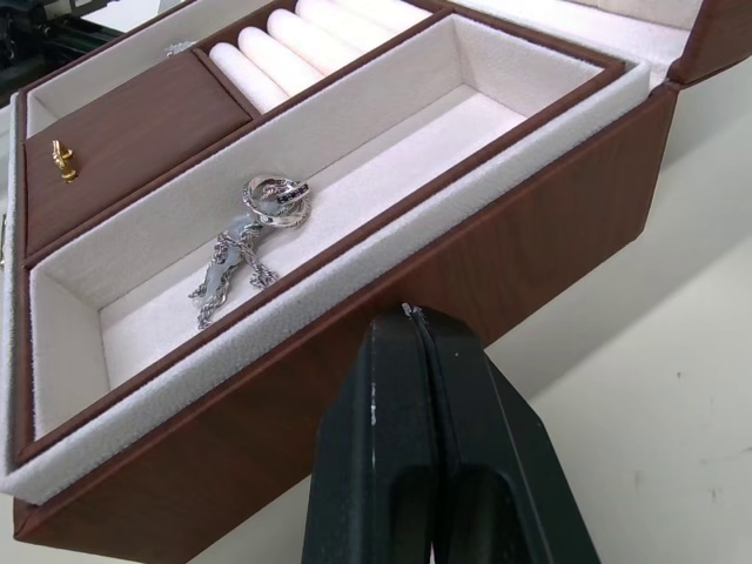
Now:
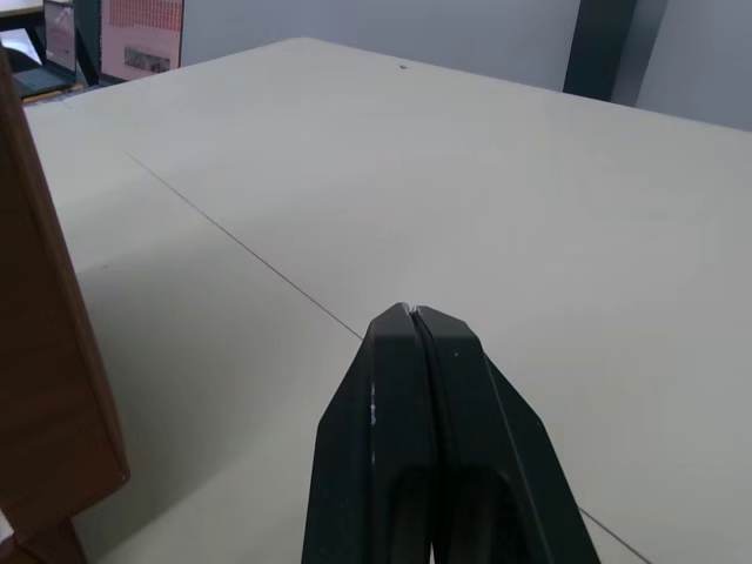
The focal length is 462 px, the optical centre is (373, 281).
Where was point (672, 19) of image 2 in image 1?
out of view
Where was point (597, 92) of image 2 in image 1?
out of view
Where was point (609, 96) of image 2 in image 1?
out of view
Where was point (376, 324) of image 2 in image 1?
on the gripper
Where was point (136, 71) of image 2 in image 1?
out of view
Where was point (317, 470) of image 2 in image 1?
on the gripper
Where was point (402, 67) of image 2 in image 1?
out of view
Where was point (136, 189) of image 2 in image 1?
out of view
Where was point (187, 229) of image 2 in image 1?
out of view
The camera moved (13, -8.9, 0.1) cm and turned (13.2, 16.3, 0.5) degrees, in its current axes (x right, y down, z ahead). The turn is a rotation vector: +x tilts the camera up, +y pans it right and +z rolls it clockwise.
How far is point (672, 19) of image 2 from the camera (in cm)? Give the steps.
In image 1: out of view, so can't triangulate
Estimated depth ≈ 57.4 cm
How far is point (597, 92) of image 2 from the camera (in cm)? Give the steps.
In image 1: out of view, so can't triangulate
Estimated depth ≈ 63.8 cm
